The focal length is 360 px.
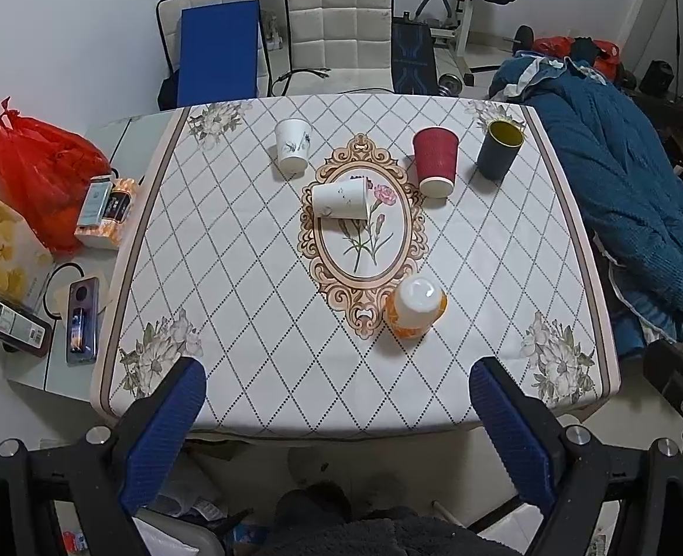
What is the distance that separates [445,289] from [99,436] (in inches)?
20.56

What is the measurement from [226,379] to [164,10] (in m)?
1.30

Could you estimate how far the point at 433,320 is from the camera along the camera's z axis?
0.46 metres

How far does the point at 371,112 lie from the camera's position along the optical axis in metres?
0.71

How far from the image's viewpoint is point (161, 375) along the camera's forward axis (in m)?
0.48

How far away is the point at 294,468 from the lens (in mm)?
1039

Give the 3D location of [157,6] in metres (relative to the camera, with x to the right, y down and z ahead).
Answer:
(-0.679, -0.989, 0.906)

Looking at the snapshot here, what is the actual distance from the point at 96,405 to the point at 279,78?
127.3cm

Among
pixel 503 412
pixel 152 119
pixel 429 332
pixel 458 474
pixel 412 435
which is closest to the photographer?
pixel 503 412

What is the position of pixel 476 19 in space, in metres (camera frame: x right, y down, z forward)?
(0.970, -1.804, 1.912)

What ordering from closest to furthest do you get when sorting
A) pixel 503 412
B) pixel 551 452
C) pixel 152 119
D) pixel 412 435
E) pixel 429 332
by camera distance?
pixel 551 452
pixel 503 412
pixel 412 435
pixel 429 332
pixel 152 119

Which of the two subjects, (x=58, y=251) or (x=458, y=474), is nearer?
(x=58, y=251)

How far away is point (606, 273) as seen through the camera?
1.14 meters

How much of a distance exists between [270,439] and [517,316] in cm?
42.1

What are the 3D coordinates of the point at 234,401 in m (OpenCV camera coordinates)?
(-0.150, 0.175, 0.472)

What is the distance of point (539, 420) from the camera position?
78 mm

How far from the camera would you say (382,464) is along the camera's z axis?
3.441 ft

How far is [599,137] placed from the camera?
1206 millimetres

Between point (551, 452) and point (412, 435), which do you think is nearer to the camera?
point (551, 452)

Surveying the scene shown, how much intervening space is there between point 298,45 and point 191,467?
4.944 ft

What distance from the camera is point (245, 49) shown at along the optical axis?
3.334 feet

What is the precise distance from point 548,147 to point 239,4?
1085 mm
